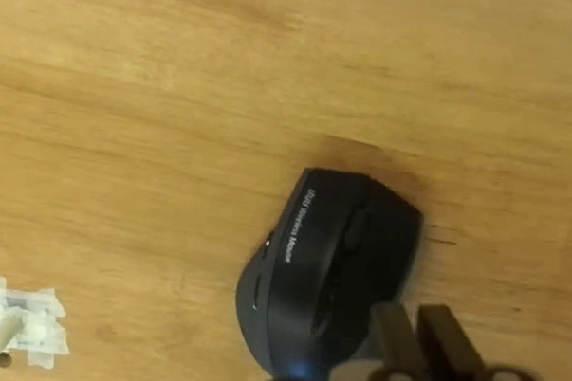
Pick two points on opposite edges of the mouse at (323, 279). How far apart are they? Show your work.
Physical size ≈ 9.1 cm
Endpoints: (267, 371), (382, 184)
Apparent size = √((382 − 267)² + (371 − 184)²) = 220 px
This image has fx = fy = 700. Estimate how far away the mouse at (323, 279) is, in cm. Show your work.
Depth = focal length × physical size ÷ apparent size = 700 × 9.1 ÷ 220 = 29.0 cm
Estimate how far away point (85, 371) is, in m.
0.333
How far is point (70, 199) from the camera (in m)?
0.299
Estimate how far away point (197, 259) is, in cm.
30.6
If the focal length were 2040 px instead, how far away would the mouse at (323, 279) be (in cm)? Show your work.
Depth = focal length × physical size ÷ apparent size = 2040 × 9.1 ÷ 220 = 84.4 cm
